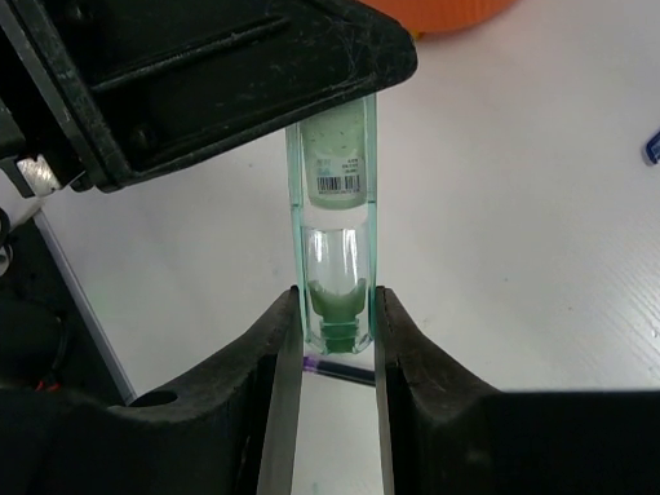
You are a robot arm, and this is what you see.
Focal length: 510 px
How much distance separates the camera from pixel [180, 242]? 374 mm.
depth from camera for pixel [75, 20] 115 mm.
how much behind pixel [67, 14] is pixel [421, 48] 230 mm.
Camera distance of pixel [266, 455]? 87 mm.
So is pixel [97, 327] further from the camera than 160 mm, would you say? Yes.
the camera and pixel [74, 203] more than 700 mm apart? No.
